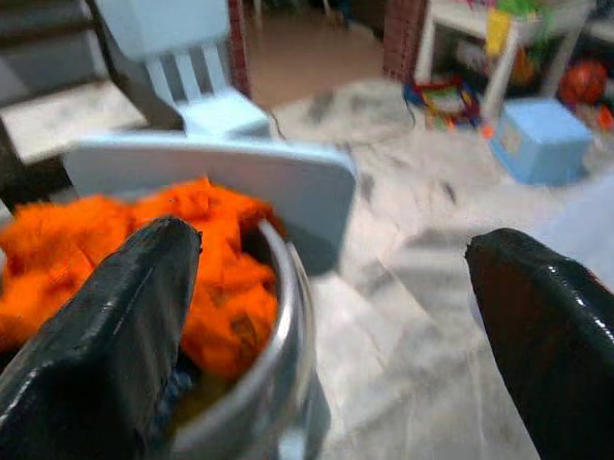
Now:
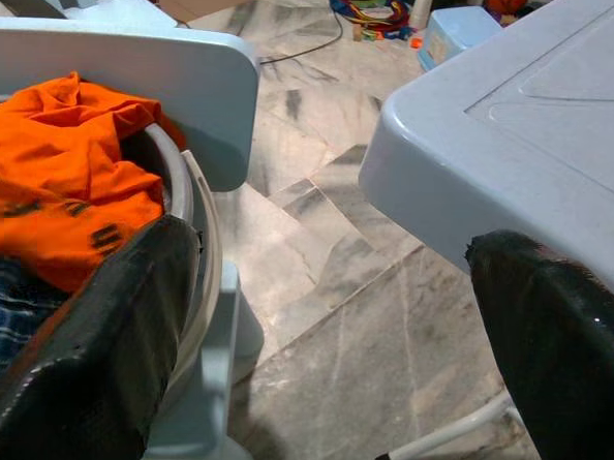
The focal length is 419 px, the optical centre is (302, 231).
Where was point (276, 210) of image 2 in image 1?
[347, 289]
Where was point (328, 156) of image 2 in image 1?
[399, 240]
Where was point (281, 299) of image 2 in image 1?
[349, 380]
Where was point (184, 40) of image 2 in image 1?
[297, 155]
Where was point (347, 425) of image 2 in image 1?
out of view
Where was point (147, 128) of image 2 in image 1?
[261, 226]
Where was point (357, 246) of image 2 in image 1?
[427, 332]
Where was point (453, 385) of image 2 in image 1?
out of view
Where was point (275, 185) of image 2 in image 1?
[347, 265]
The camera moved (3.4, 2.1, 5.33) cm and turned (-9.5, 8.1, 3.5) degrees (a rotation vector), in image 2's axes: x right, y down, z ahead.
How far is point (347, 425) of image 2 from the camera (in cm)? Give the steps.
Match in image 1: out of view, so can't triangulate
Depth by eye: about 81.2 cm
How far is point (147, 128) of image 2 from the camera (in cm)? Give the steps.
Match in image 1: (261, 226)
Lens distortion: small
Corrected for the turn = (261, 226) rotated by (9.5, -8.1, -3.5) degrees = (196, 159)
Shift in x = 196 - 147 = 49 px
Pixels from centre = 196 - 302 = -106 px
Depth = (focal length * move right - pixels from centre * move ahead) / shift = (419 * 3.4 - (-106) * 5.33) / 49 = (1424.6 - (-564.98)) / 49 = 1989.58 / 49 = 40.6 cm
